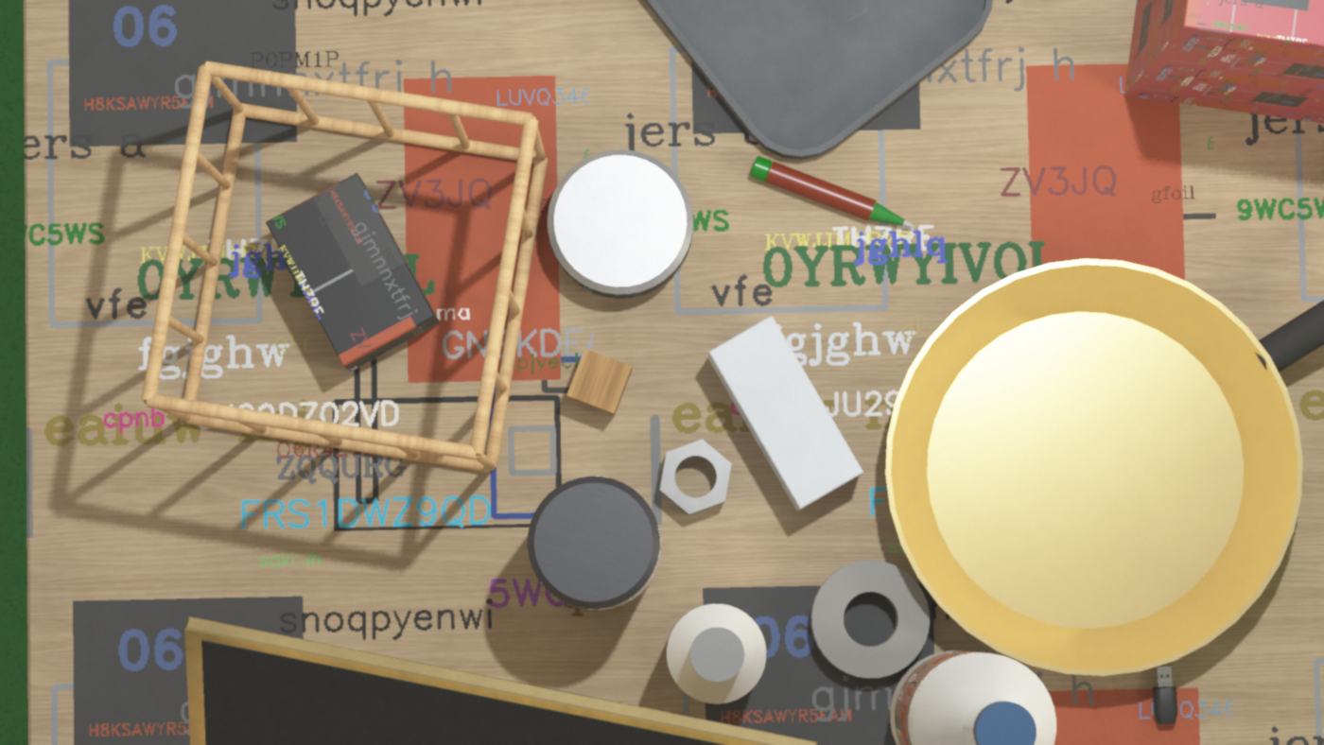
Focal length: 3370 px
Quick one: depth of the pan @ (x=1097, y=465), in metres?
about 1.98 m
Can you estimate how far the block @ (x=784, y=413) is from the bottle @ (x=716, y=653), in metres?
about 0.16 m
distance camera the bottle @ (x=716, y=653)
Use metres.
about 1.86 m
